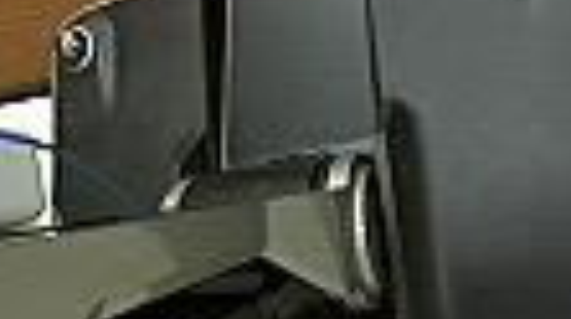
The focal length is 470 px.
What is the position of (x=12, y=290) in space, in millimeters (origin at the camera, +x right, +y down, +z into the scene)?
(-77, 38, 143)

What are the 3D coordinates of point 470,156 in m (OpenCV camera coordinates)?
(0.154, -0.002, 0.372)

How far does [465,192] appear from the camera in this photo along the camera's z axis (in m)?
0.37

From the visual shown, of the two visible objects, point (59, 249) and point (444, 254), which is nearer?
point (59, 249)

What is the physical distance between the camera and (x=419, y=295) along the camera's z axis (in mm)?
373

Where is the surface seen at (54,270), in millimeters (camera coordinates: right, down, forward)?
(-71, 34, 154)

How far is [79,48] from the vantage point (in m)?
0.58

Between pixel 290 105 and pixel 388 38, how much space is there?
0.416 ft

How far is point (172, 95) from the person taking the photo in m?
0.53

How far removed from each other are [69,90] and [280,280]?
17.45 inches

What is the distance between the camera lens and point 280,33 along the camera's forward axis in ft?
1.68

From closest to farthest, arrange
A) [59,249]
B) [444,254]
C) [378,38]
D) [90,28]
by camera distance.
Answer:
[59,249] → [444,254] → [378,38] → [90,28]

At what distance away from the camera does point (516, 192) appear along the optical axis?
35.6 centimetres

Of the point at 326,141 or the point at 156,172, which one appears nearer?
the point at 326,141

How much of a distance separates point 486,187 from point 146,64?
39.3 centimetres

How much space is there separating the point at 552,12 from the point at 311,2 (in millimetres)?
243

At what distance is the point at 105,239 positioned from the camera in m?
0.17

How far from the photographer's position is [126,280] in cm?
17.5

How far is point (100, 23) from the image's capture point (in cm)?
58.7

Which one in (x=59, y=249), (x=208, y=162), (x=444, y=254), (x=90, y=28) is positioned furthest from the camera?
(x=90, y=28)

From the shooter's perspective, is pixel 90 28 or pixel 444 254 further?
pixel 90 28

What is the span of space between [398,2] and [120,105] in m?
0.34

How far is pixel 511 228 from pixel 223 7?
15.45 inches
